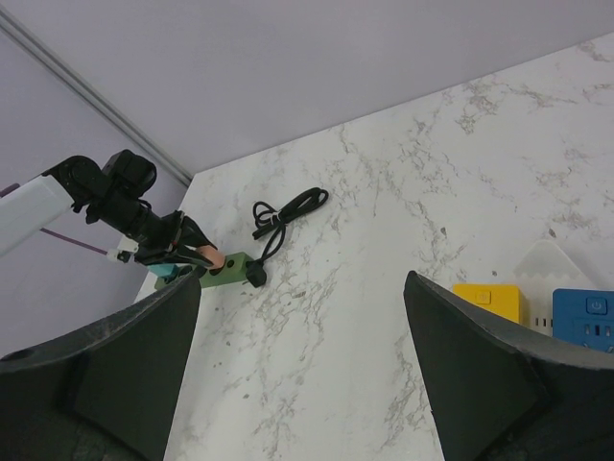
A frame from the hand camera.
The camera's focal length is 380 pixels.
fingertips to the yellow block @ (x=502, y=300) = 10.2 in
